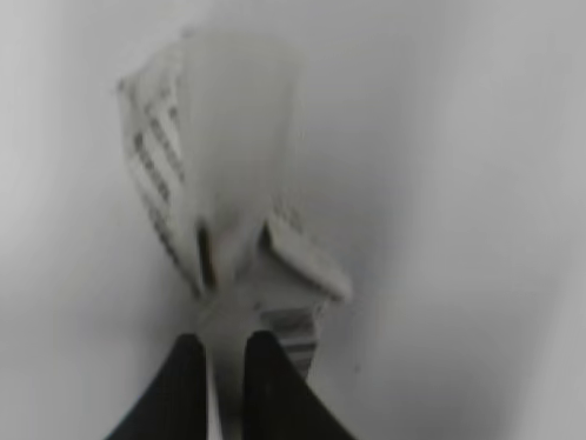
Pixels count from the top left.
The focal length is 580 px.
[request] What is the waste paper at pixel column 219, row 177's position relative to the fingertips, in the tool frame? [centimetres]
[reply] left: 0.1; up: 4.1; forward: 1.1
